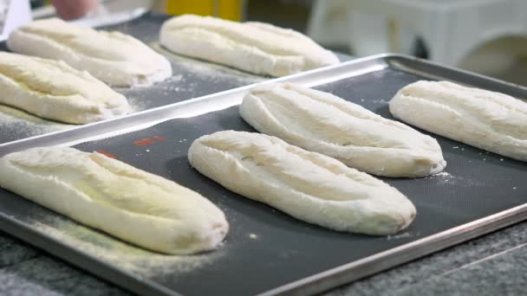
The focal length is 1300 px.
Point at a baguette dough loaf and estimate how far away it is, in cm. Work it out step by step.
Pixel: (301, 183)
Endpoints: (191, 144), (412, 219)
Span in pixels = √((412 − 191)² + (219 − 144)²) = 233 px
Real span ≈ 25.0 cm
Depth = focal length × real span / span in pixels = 1300 × 25.0 / 233 = 139.5 cm
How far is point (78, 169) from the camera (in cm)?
139.4
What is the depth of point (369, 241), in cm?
131.8
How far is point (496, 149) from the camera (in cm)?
157.2
